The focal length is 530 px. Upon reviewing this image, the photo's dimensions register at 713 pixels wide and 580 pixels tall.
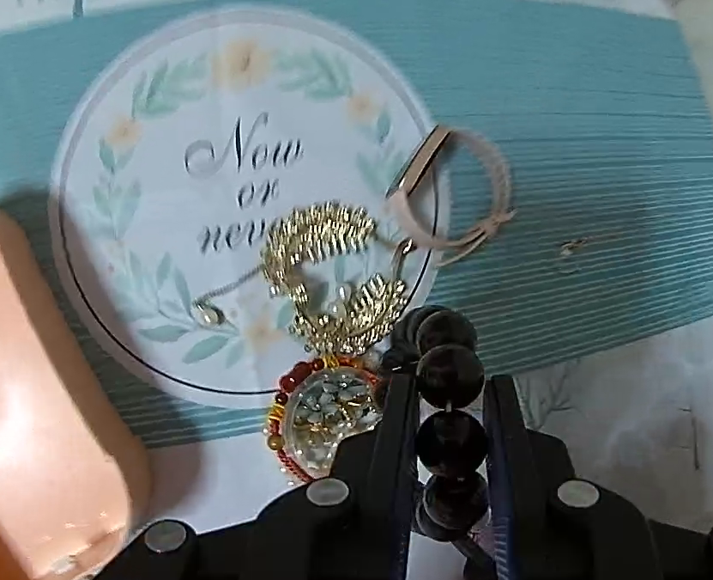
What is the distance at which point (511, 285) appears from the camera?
274 millimetres

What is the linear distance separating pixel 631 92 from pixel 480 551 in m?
0.300

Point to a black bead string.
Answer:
(451, 443)

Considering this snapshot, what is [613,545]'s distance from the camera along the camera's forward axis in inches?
2.38

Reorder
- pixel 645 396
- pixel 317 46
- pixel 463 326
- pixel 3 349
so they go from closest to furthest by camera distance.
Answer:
pixel 463 326
pixel 3 349
pixel 317 46
pixel 645 396

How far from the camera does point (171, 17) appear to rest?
250mm

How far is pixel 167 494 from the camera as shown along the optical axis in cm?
23.2

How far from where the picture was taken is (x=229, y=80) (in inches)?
10.00

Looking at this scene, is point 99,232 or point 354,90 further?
point 354,90

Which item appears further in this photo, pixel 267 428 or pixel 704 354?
pixel 704 354

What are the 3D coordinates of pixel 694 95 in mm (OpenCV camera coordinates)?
(251, -146, 319)

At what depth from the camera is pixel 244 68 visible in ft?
0.840

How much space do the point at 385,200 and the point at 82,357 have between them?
0.169 metres

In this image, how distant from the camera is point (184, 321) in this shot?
0.241 m

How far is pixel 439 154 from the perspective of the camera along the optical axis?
0.272 metres

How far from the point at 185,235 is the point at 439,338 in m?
0.151

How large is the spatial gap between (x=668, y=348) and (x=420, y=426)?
253 millimetres

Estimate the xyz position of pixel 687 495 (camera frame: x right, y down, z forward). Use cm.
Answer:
(21.7, 14.5, 28.7)
